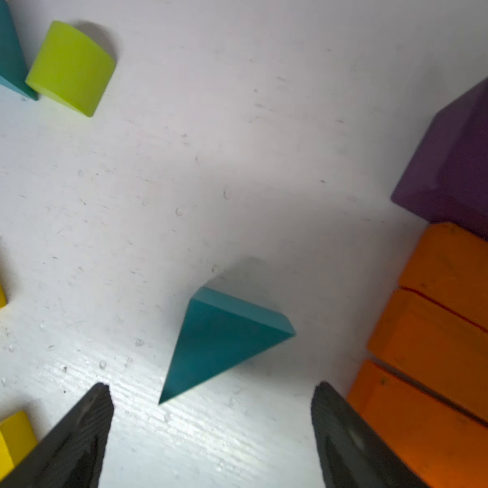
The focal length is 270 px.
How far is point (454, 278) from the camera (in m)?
0.108
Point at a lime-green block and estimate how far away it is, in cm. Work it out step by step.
Location: (71, 72)
Opposite edges: (57, 100), (88, 36)
Apparent span = √((88 − 57)² + (100 − 36)²) = 71 px
True span ≈ 3.1 cm
Distance from the camera = focal length × true span / apparent span = 270 × 3.1 / 71 = 11.8 cm
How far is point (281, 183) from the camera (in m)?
0.130
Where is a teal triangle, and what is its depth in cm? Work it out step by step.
Location: (231, 329)
Opposite edges: (192, 298), (228, 368)
Apparent span = √((228 − 192)² + (368 − 298)²) = 79 px
True span ≈ 2.8 cm
Distance from the camera = focal length × true span / apparent span = 270 × 2.8 / 79 = 9.6 cm
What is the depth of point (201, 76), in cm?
13.5
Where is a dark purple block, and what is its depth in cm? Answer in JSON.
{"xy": [462, 184], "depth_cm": 9.8}
